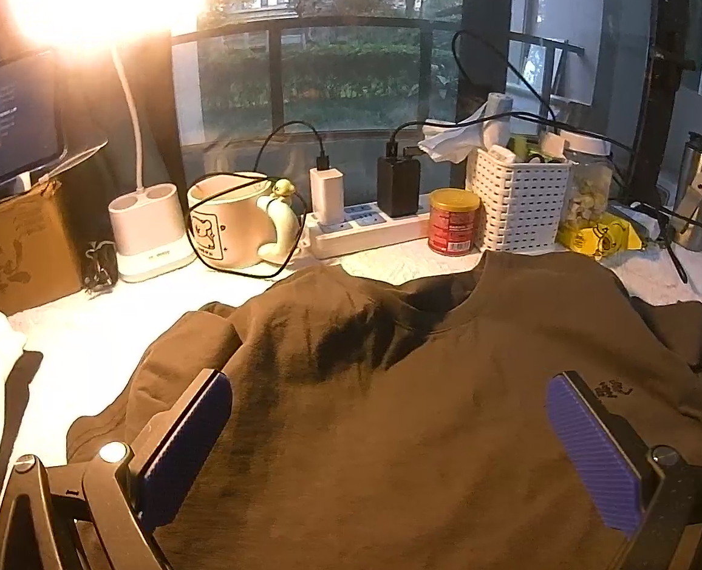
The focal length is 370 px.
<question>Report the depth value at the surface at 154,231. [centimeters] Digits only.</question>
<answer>39.1</answer>
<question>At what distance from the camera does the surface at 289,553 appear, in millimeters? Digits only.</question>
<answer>156</answer>
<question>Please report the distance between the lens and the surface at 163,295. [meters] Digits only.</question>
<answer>0.348</answer>
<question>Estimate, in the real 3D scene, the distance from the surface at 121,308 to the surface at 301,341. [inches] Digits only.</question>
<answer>8.5</answer>
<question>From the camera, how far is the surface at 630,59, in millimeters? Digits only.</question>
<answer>1369</answer>
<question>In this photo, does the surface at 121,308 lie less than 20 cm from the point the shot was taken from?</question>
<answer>nope</answer>
